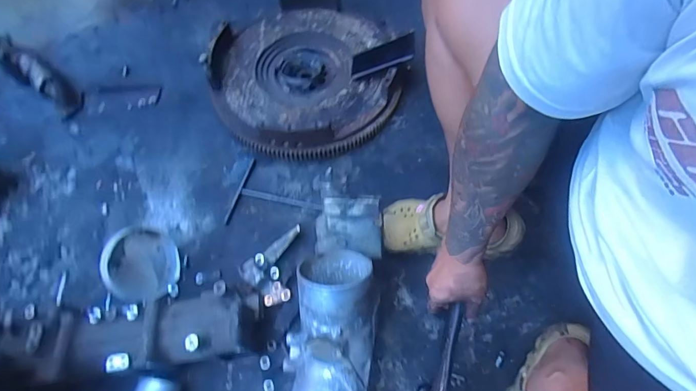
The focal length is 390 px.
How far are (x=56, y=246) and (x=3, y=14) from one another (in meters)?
0.880

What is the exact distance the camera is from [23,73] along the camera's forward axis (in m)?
1.045

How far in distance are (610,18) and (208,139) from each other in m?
0.920

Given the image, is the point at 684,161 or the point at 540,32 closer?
the point at 684,161

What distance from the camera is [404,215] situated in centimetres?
80.4

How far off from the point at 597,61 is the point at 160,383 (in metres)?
0.783

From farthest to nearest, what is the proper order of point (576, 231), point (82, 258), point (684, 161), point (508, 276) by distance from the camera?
1. point (82, 258)
2. point (508, 276)
3. point (576, 231)
4. point (684, 161)

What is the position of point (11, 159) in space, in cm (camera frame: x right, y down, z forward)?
(-82.2, -8.6, 100.0)

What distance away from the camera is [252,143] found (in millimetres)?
904

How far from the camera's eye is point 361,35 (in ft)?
3.387

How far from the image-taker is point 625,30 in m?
0.229

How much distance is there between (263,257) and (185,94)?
21.45 inches

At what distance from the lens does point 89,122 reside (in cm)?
103.7

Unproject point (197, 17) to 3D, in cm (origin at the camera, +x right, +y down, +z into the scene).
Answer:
(-43.2, -51.1, 116.3)

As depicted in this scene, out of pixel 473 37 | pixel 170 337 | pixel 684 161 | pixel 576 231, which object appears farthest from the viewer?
pixel 170 337

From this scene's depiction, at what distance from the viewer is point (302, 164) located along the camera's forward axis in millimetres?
963

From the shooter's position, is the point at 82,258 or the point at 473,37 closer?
the point at 473,37

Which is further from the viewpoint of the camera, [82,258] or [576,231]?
[82,258]

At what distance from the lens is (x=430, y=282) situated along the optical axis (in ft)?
1.910

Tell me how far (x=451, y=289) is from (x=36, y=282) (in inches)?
34.62

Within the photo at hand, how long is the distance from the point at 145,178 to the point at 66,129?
26.8cm

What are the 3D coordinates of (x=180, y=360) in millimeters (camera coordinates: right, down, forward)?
(-293, 291, 694)

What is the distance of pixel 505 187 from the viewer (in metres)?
0.425
